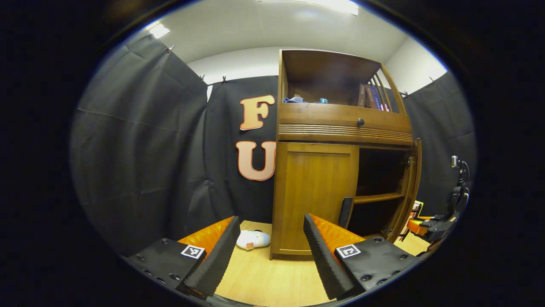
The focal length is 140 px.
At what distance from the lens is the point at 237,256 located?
1.599 ft

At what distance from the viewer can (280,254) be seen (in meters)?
0.452

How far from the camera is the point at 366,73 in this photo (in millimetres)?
558

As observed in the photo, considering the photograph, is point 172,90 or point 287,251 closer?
point 287,251

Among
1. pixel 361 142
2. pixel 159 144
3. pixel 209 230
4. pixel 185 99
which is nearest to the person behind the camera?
pixel 209 230

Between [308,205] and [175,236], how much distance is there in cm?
93.8

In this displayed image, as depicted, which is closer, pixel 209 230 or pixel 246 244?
pixel 209 230

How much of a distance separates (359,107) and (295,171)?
14.32 inches

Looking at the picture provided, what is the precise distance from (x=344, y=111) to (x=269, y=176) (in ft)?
2.328

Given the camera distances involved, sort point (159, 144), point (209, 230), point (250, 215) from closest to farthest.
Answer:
point (209, 230)
point (159, 144)
point (250, 215)

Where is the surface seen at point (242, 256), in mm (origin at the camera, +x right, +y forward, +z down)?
(-149, 495, 570)

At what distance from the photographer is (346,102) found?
787 millimetres

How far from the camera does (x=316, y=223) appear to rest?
4.85 inches

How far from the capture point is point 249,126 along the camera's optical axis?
101.5 centimetres

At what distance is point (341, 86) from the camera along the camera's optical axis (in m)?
0.794

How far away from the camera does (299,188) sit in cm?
43.8

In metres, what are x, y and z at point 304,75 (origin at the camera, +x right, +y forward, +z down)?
(0.219, 0.759, -0.616)

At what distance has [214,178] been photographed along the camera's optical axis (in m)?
1.020

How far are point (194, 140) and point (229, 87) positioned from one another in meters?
0.651

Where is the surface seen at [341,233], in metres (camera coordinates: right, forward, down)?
(0.064, 0.095, 0.081)

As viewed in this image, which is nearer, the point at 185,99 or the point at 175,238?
the point at 175,238

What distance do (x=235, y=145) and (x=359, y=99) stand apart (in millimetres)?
935

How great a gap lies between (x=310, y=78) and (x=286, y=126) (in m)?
0.638
